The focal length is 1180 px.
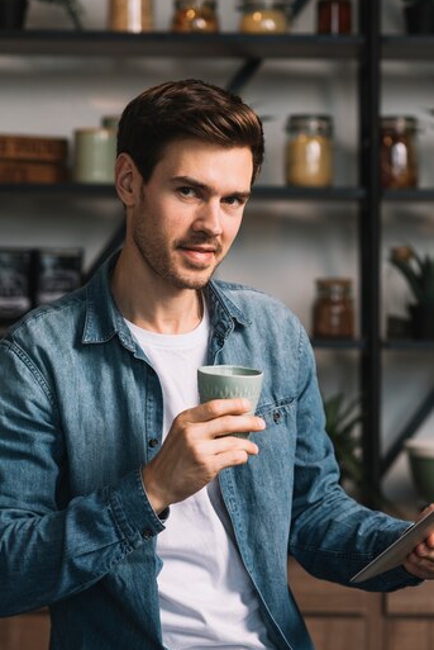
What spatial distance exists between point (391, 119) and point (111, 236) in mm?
847

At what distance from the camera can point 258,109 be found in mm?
3334

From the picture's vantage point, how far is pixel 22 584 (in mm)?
1475

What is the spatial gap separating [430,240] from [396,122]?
0.42 metres

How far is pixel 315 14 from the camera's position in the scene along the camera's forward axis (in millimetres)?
3359

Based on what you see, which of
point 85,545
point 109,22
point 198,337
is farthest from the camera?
point 109,22

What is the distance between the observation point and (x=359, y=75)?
3299mm

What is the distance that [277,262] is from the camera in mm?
3357

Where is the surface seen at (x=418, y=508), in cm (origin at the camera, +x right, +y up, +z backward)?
(54, -49, -317)

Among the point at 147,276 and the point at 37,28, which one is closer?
the point at 147,276

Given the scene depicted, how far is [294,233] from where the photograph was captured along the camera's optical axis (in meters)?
3.36

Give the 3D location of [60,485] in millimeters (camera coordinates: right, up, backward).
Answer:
(-222, -228, -1670)

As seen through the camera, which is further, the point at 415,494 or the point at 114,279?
the point at 415,494

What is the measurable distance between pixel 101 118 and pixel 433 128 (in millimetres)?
941

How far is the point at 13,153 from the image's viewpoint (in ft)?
10.2

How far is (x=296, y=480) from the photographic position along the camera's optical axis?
182cm

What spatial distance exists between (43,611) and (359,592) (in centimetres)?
74

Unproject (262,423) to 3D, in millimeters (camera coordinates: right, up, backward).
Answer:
(52, -113, -1353)

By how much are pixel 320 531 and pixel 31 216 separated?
1.85m

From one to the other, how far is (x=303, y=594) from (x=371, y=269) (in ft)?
2.89

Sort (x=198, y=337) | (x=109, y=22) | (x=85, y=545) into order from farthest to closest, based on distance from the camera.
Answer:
(x=109, y=22) > (x=198, y=337) > (x=85, y=545)

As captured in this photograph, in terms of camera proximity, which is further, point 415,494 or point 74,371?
point 415,494

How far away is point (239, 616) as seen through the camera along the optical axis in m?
1.64
